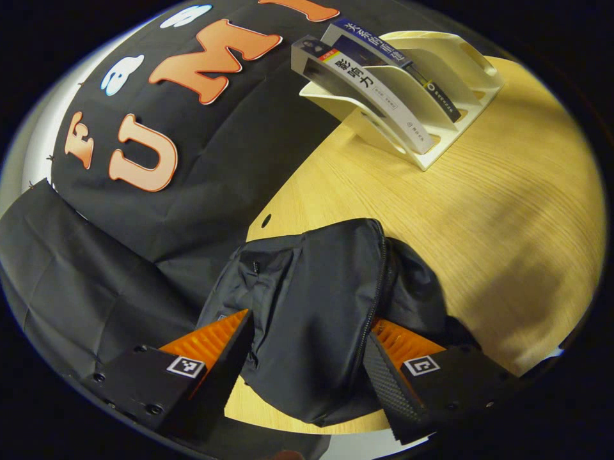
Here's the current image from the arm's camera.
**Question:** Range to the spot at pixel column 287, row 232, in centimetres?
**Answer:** 47.2 cm

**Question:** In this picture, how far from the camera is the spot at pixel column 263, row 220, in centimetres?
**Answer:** 65.8 cm

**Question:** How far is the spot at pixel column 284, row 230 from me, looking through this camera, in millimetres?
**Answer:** 491 mm

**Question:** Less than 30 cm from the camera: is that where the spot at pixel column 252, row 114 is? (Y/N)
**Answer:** N

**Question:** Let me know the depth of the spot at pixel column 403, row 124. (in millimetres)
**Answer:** 194 mm

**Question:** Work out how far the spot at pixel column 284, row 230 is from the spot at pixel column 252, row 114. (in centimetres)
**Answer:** 43.3 cm

